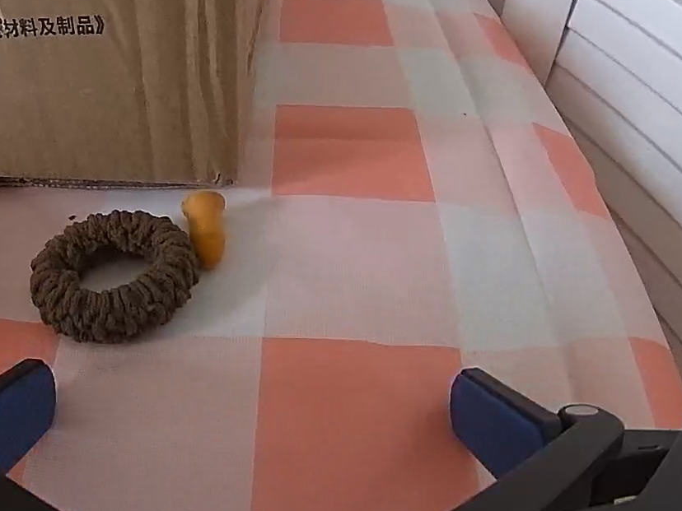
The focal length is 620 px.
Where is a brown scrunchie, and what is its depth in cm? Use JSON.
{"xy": [118, 313], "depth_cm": 15.9}
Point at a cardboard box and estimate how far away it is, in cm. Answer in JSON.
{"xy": [3, 72], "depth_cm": 16.9}
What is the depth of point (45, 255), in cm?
16.9
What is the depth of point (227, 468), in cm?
13.7
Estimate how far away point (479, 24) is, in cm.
31.3
